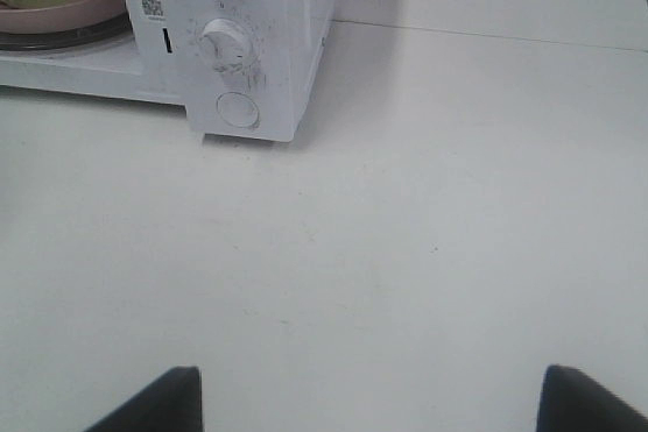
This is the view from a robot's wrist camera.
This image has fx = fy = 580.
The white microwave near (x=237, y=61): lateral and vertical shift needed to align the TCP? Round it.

left by 0.09 meters, then up by 0.05 meters

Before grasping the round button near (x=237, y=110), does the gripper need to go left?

yes

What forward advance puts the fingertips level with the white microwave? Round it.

0.36 meters

